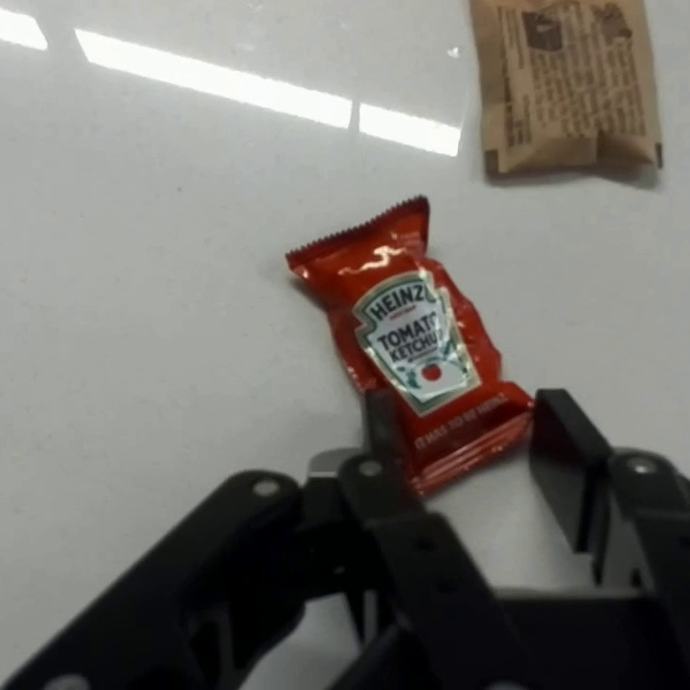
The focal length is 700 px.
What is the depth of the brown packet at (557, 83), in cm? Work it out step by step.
Actual size ≈ 4.7 cm
Endpoints: (481, 88), (655, 78)
Apparent size = √((655 - 481)² + (88 - 78)²) = 174 px
Depth = focal length · actual size / apparent size = 700 · 4.7 / 174 = 18.9 cm
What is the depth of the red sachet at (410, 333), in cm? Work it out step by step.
Actual size ≈ 6.7 cm
Endpoints: (355, 227), (479, 466)
Apparent size = √((479 - 355)² + (466 - 227)²) = 269 px
Depth = focal length · actual size / apparent size = 700 · 6.7 / 269 = 17.4 cm
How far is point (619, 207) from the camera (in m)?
0.188
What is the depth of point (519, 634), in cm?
8.7
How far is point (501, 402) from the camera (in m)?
0.169
